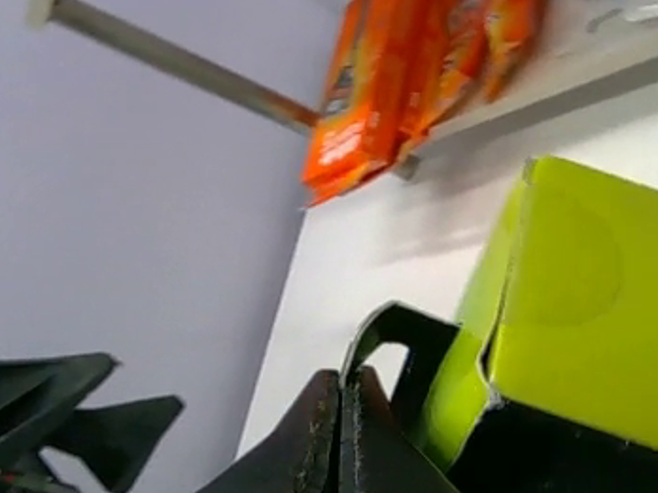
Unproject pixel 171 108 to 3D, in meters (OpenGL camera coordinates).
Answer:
(-0.180, 0.157, -0.876)

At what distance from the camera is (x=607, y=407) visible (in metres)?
0.102

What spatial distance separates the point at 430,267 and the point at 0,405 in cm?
33.5

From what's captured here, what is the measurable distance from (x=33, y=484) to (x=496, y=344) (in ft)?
1.448

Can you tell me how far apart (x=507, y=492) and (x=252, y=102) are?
1.847ft

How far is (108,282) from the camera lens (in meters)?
0.839

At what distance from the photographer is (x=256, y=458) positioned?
0.095m

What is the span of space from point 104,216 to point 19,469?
0.418m

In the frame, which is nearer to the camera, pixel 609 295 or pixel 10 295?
pixel 609 295

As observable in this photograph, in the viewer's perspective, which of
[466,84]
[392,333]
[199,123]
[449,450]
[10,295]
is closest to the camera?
[449,450]

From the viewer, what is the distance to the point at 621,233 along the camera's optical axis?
0.400 feet

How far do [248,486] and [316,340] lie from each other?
69.0 centimetres

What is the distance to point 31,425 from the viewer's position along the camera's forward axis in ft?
1.428

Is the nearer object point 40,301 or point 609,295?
point 609,295

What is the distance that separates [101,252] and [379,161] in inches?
16.64

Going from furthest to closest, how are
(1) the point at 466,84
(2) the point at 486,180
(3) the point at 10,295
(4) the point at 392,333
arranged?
(3) the point at 10,295, (2) the point at 486,180, (1) the point at 466,84, (4) the point at 392,333

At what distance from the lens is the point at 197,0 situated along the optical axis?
2.929 ft

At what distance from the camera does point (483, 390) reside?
10.8 centimetres

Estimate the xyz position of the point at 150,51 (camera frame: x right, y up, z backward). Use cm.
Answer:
(-13.9, 15.2, -60.1)

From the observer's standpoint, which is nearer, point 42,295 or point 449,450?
point 449,450

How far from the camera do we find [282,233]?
3.040 feet

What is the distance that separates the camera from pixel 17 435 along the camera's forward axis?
1.426ft

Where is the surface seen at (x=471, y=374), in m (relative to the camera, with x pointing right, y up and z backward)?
(0.023, -0.020, -0.116)
